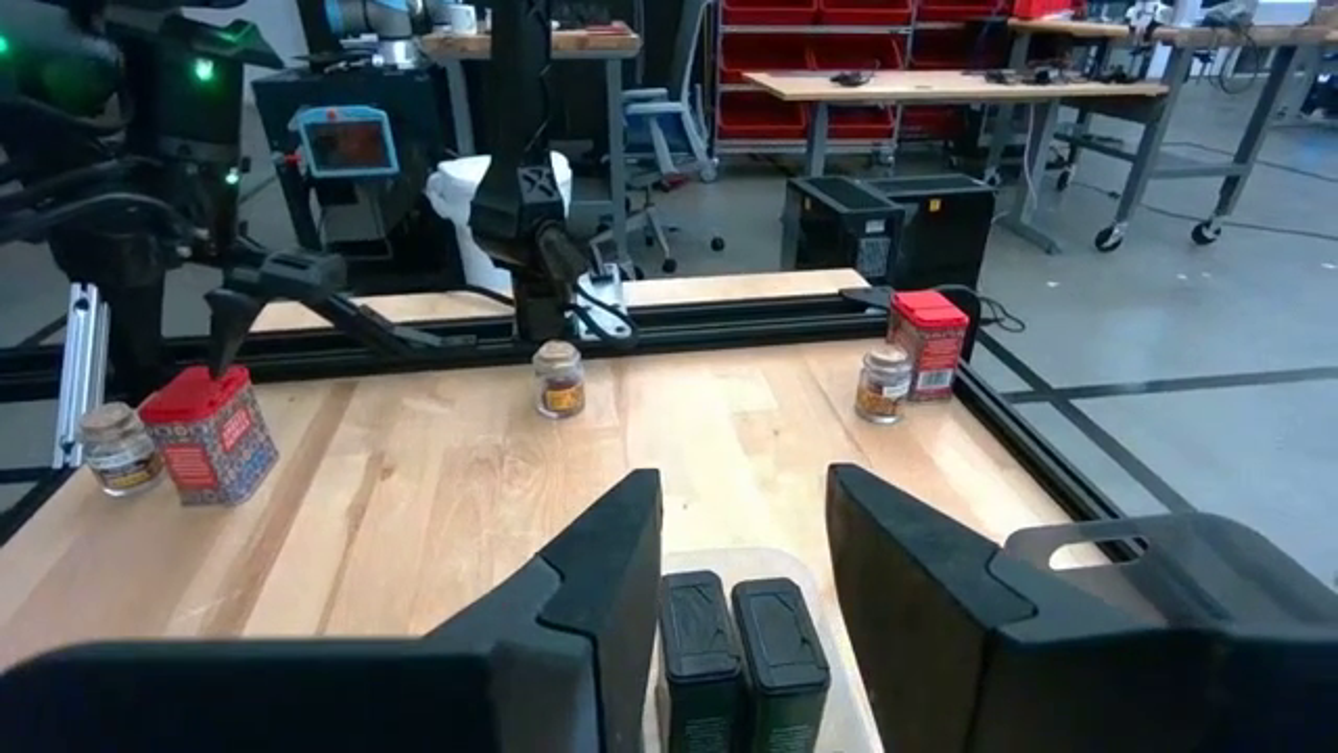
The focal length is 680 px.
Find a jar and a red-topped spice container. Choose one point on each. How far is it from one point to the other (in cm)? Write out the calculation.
Jar: pixel (122, 459), depth ≈ 47.4 cm
Red-topped spice container: pixel (201, 417), depth ≈ 44.1 cm
Offset across the image ≈ 8.6 cm
Depth offset = 47.4 − 44.1 = 3.3 cm
Straight-line distance = √(offset across the image² + depth offset²) = √(8.6² + 3.3²) = 9.2 cm
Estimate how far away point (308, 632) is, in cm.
38.8
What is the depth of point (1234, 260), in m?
3.299
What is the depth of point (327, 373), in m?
0.633
